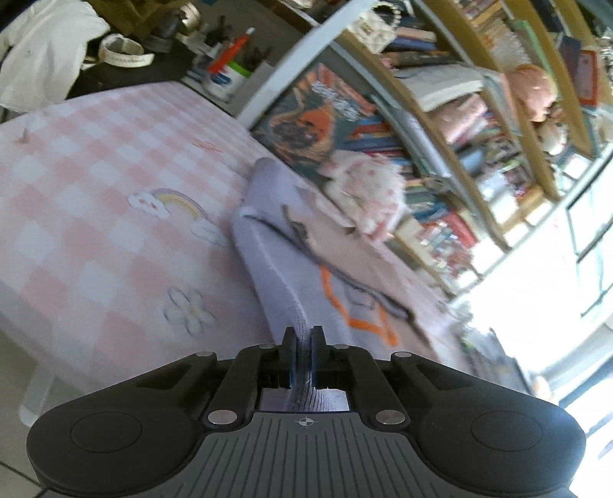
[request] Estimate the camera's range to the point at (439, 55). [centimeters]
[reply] 55 centimeters.
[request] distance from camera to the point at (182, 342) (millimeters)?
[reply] 161 millimeters.
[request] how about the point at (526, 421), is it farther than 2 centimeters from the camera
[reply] Yes.
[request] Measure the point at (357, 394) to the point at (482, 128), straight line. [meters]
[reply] 0.87 meters.
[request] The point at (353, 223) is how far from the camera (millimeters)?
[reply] 663 millimeters.
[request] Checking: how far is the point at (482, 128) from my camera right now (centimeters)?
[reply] 65 centimeters.
